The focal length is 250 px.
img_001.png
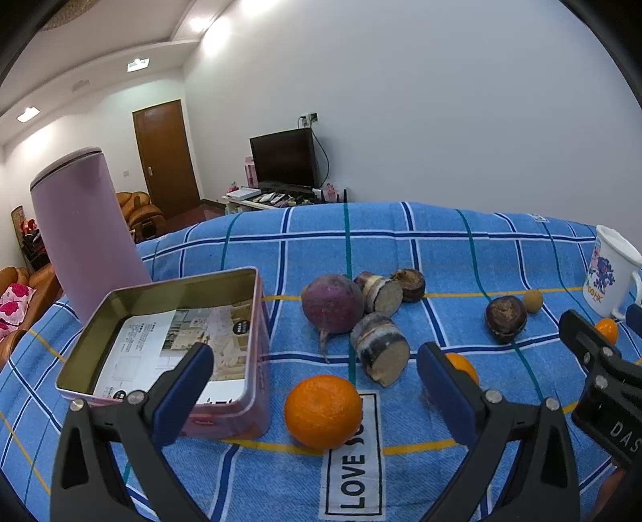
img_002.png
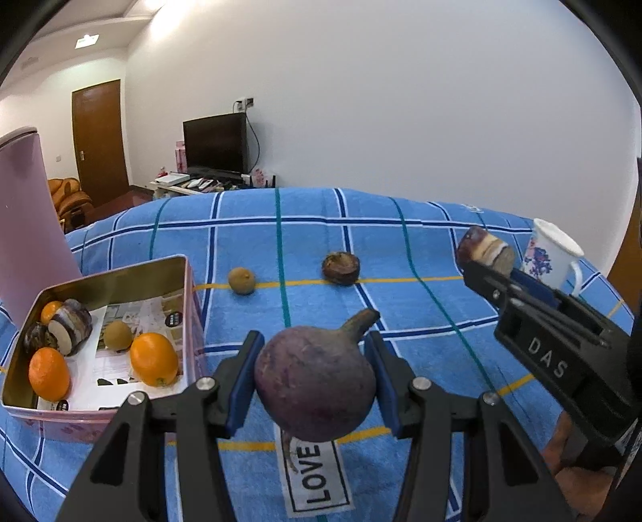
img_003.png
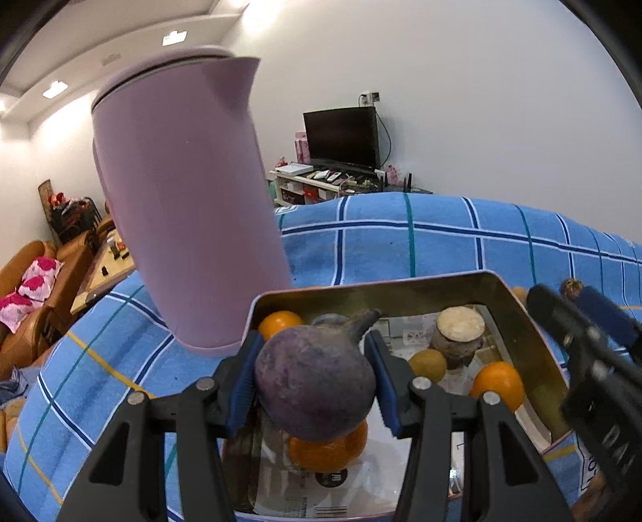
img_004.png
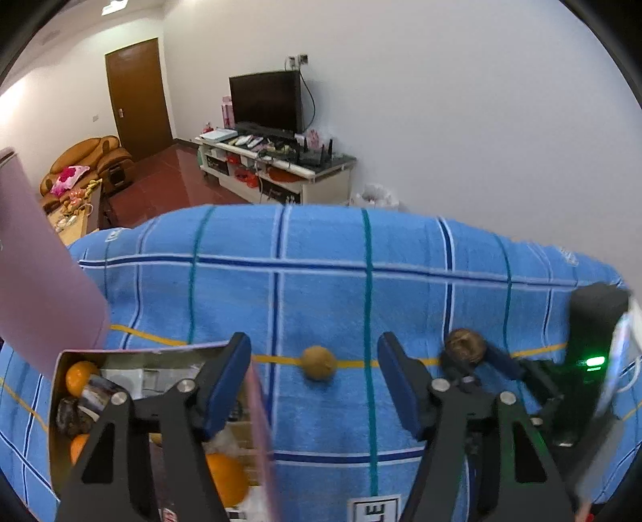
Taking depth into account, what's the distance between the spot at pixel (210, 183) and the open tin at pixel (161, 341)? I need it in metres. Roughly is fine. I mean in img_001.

The open tin at pixel (161, 341) lies at a distance from the spot at pixel (210, 183) of about 3.90m.

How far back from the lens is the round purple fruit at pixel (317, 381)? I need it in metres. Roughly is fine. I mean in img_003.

The image puts the round purple fruit at pixel (317, 381) at a depth of 0.08m.

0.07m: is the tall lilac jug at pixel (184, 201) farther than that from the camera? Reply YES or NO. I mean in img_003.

YES

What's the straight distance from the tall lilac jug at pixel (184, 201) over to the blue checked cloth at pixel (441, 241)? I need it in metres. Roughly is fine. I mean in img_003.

From the tall lilac jug at pixel (184, 201) to the blue checked cloth at pixel (441, 241) it is 0.24m.

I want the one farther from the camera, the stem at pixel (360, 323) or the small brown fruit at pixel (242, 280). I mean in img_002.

For the stem at pixel (360, 323) versus the small brown fruit at pixel (242, 280), the deeper object is the small brown fruit.

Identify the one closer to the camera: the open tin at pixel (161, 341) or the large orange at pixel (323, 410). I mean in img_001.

The nearer to the camera, of the open tin at pixel (161, 341) and the large orange at pixel (323, 410), is the large orange.

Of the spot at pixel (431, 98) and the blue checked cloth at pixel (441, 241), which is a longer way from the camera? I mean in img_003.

Measured from the camera, the farther of the spot at pixel (431, 98) and the blue checked cloth at pixel (441, 241) is the spot at pixel (431, 98).

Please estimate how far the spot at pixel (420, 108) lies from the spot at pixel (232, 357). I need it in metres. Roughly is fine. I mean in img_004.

From the spot at pixel (420, 108) to the spot at pixel (232, 357) it is 1.30m.

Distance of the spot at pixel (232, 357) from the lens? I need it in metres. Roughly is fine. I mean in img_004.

The depth of the spot at pixel (232, 357) is 0.09m.

